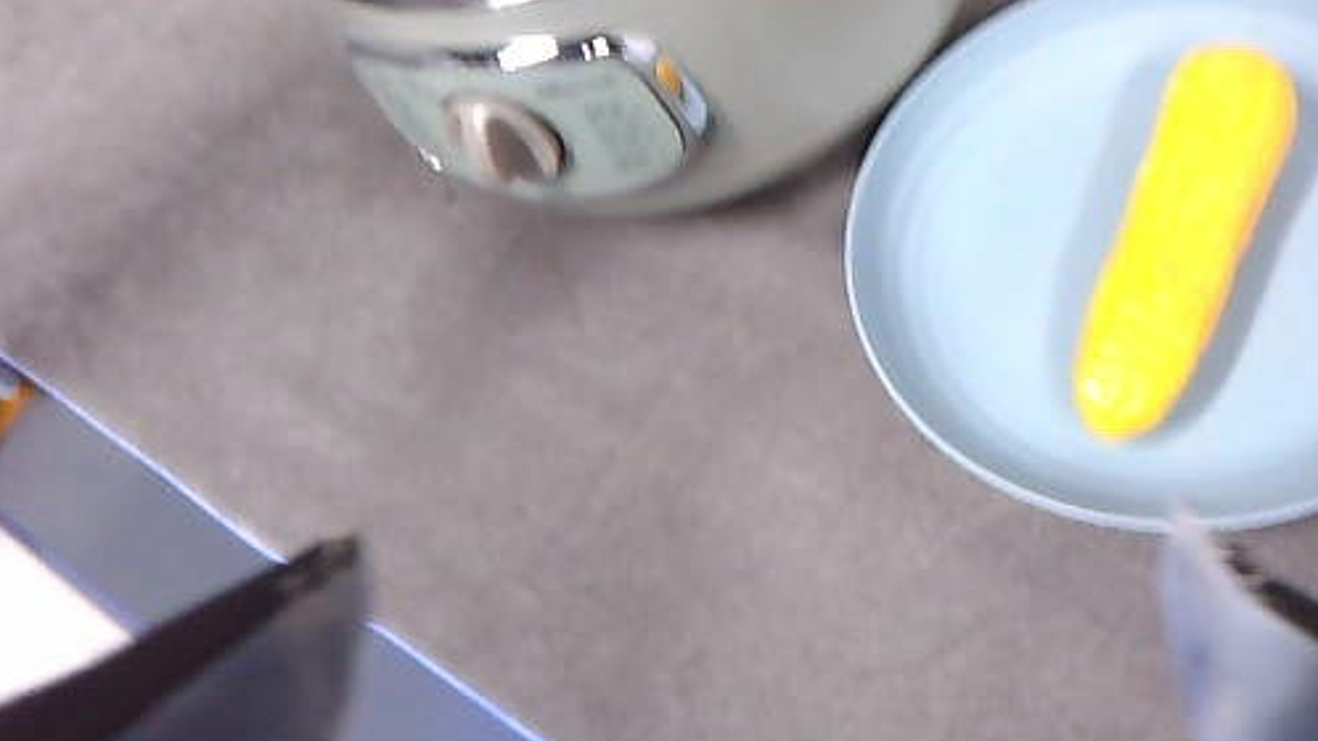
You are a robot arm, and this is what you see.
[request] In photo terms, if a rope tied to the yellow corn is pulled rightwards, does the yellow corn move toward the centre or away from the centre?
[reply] away from the centre
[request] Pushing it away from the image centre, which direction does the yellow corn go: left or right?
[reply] right
